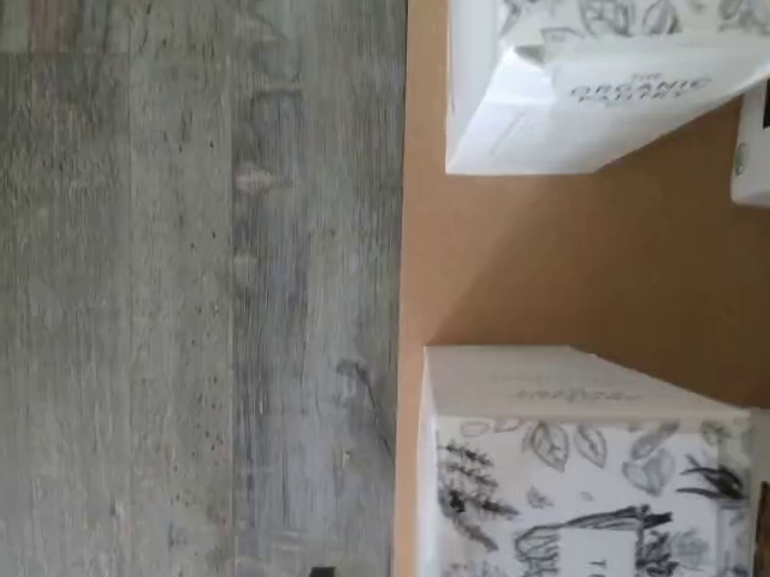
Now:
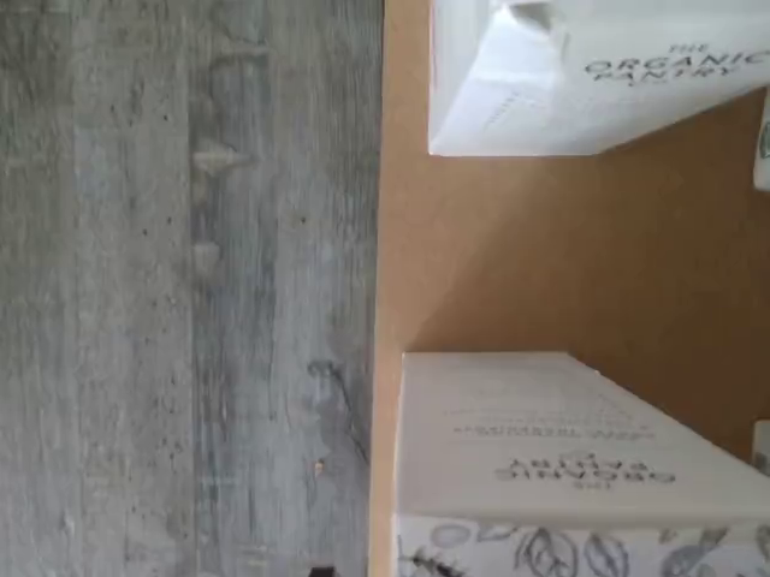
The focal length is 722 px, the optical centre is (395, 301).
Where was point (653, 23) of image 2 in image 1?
[618, 57]
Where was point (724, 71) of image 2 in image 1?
[677, 94]
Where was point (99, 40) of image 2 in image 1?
[154, 77]
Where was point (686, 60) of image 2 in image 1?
[646, 85]
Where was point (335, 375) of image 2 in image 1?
[360, 374]
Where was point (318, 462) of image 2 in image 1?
[345, 453]
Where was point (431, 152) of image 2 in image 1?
[447, 171]
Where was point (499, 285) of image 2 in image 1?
[509, 286]
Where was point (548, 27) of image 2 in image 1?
[542, 62]
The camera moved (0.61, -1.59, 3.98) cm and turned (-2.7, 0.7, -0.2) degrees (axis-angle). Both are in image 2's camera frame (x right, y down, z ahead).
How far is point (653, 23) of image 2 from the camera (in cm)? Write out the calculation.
In image 1: (618, 57)
Lens distortion: small
Without the rotation = (618, 57) rotated by (2.7, -0.7, 0.2) degrees = (613, 20)
Disparity in x = 613 - 653 = -40 px
Pixels from centre = 613 - 395 = 218 px
Depth = (focal length × move right - pixels from centre × move ahead) / disparity = (722 × 0.61 - 218 × 3.98) / (-40) = (440.42 - 867.64) / (-40) = -427.22 / (-40) = 10.7 cm
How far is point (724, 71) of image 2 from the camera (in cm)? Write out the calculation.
In image 1: (677, 94)
Lens distortion: small
Without the rotation = (677, 94) rotated by (2.7, -0.7, 0.2) degrees = (672, 59)
Disparity in x = 672 - 724 = -52 px
Pixels from centre = 672 - 395 = 277 px
Depth = (focal length × move right - pixels from centre × move ahead) / disparity = (722 × 0.61 - 277 × 3.98) / (-52) = (440.42 - 1102.46) / (-52) = -662.04 / (-52) = 12.7 cm
